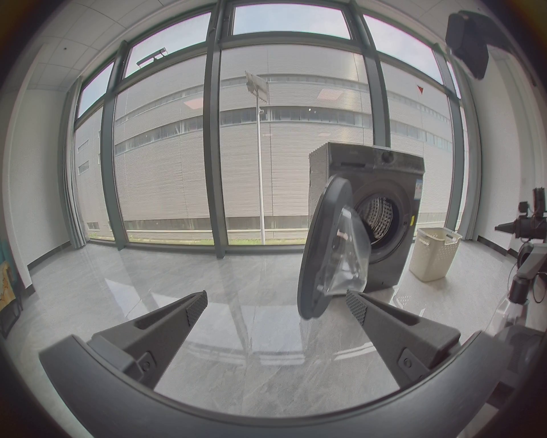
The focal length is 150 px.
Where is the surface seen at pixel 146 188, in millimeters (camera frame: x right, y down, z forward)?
(-1337, -329, 1267)

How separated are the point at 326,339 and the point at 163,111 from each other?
2123mm

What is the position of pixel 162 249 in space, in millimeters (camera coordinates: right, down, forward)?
(-1221, 340, 1391)

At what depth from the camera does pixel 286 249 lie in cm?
134.6

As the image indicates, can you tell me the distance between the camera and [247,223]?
137.1 cm

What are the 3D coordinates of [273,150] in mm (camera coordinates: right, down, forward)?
(7, -575, 1176)

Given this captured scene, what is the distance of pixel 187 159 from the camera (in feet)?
3.908

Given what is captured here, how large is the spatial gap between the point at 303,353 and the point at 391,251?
705mm

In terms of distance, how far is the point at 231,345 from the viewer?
536 millimetres

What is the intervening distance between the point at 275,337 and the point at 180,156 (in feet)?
5.086

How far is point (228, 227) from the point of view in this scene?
1384mm

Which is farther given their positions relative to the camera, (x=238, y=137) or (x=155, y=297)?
(x=238, y=137)

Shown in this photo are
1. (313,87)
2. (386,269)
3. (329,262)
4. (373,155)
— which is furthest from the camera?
(313,87)

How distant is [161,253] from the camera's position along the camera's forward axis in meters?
1.356

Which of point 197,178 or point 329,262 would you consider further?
point 197,178

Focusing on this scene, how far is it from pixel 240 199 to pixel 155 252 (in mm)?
1150

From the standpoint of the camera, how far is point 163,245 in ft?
4.624

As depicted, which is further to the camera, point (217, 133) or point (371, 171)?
point (217, 133)

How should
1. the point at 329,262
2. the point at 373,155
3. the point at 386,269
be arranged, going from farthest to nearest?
the point at 386,269
the point at 373,155
the point at 329,262

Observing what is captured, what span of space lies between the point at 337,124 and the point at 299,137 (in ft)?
1.190

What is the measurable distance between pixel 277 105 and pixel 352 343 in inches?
64.80

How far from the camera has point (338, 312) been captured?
0.689m

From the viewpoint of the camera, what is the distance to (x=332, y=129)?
1.102 metres
